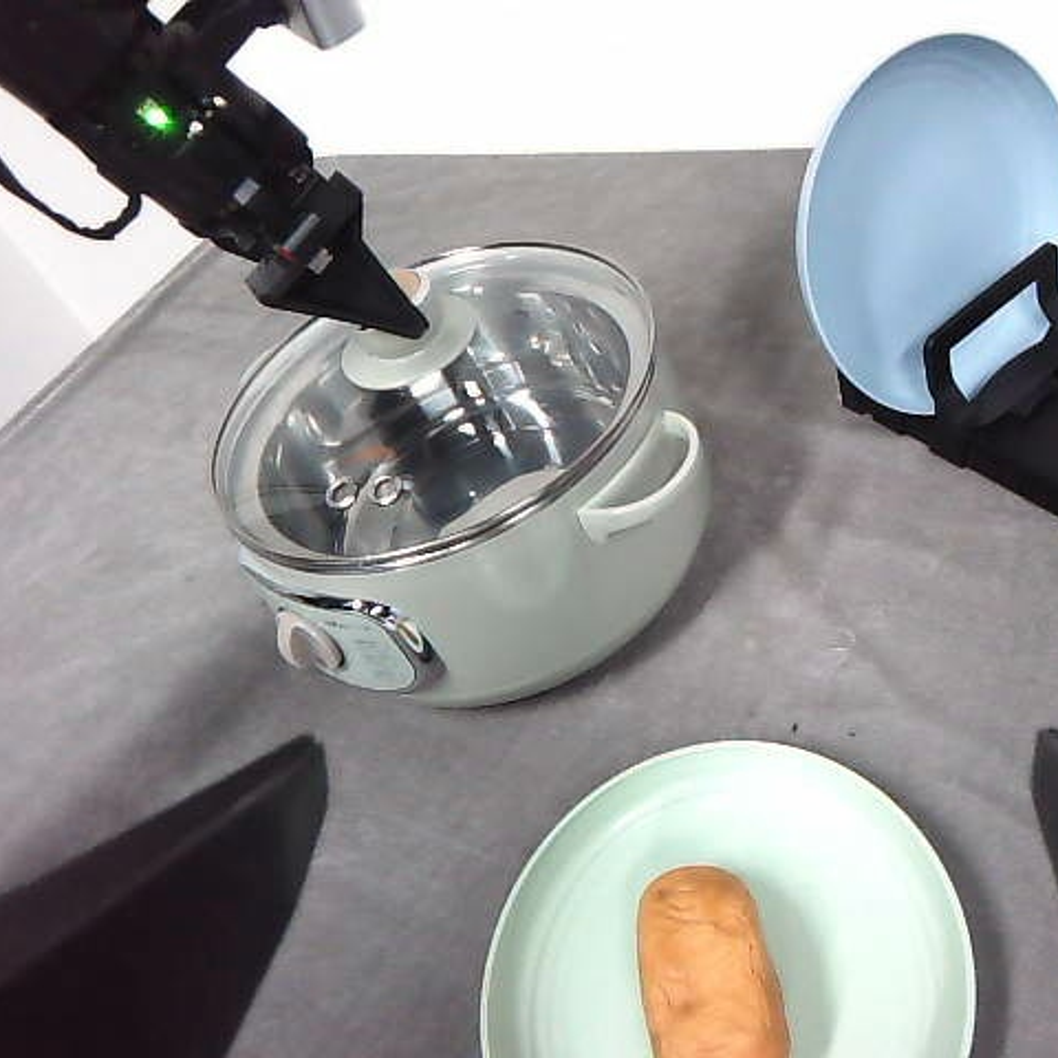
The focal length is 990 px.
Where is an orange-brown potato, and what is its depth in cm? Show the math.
Position in the image: (713, 1001)
Edges: (639, 970), (769, 958)
Size in the image = √((769 − 639)² + (970 − 958)²) = 131 px
Physical size ≈ 5.0 cm
Depth = focal length × physical size ÷ size in the image = 990 × 5.0 ÷ 131 = 37.8 cm
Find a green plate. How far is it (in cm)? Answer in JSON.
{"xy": [860, 904], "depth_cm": 42.2}
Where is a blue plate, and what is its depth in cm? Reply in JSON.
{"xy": [942, 170], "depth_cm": 55.9}
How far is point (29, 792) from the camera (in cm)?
58.6
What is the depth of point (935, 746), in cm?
46.8
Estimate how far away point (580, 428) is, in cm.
60.4
